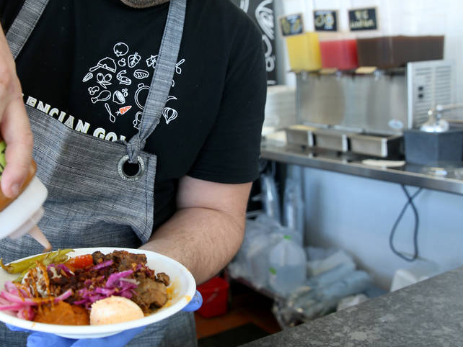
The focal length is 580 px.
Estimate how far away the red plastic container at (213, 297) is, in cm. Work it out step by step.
Edges: (213, 277), (213, 318)
True span: about 23.2 cm
Apparent span = 318 - 277 = 41 px
Distance from the camera = focal length * true span / apparent span = 580 * 23.2 / 41 = 328.2 cm
